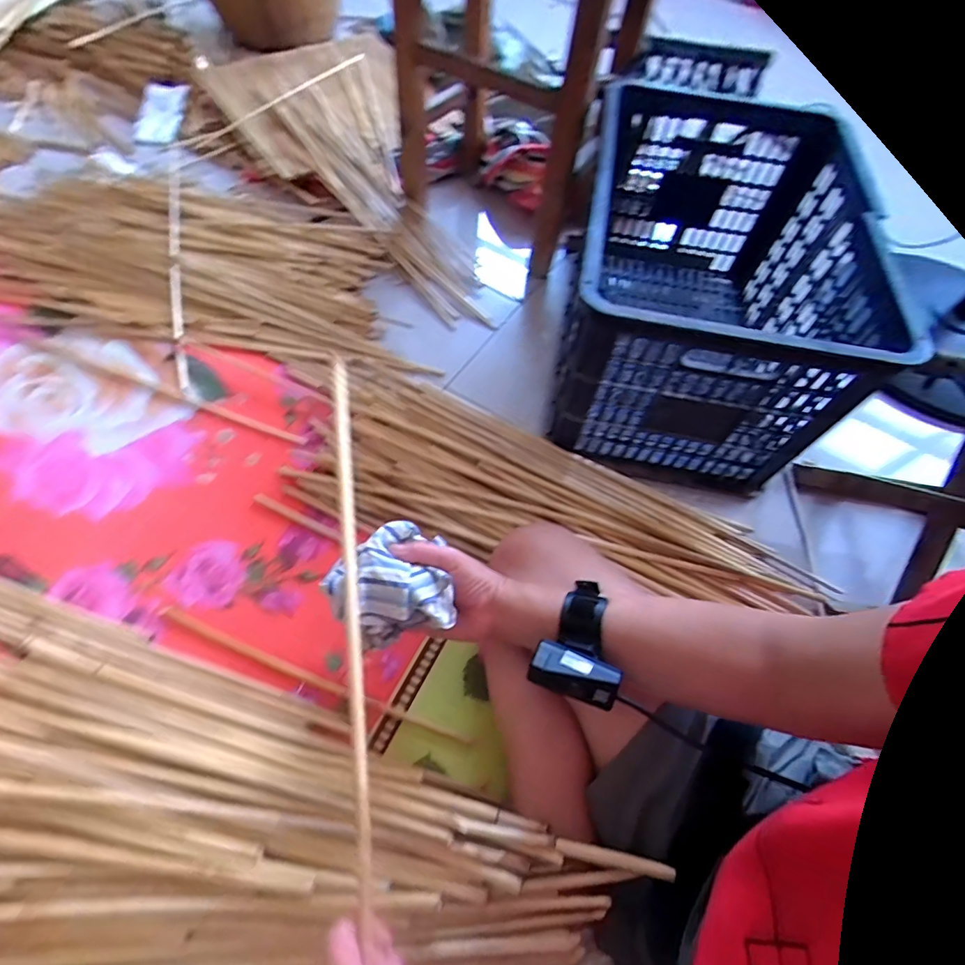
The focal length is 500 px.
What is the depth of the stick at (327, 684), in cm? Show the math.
Endpoints: (158, 610), (468, 747)
Actual size: about 37.0 cm
Size in the image = sqrt((468 - 158)^2 + (747 - 610)^2) = 339 px
Depth = focal length * actual size / size in the image = 500 * 37.0 / 339 = 54.6 cm
